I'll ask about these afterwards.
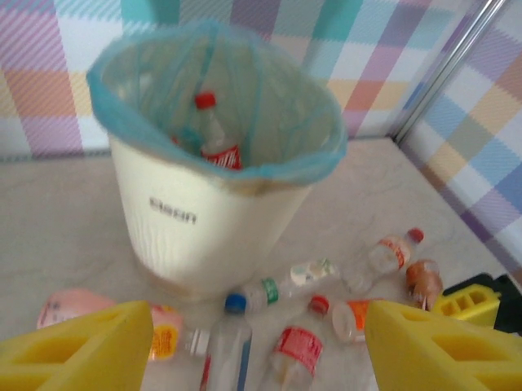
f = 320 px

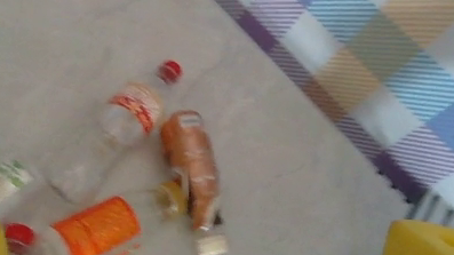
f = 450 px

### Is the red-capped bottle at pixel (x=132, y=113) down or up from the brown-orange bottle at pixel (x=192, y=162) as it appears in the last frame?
up

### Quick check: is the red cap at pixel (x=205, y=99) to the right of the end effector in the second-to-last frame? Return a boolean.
false

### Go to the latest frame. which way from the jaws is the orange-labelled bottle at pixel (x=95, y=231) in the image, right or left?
left

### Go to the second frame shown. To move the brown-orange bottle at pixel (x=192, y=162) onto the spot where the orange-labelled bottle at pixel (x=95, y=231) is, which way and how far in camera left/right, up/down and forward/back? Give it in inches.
left by 3.5 inches, down by 1.7 inches, back by 3.9 inches

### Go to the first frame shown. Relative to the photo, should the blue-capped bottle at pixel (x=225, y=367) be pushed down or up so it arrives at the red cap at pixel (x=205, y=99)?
up

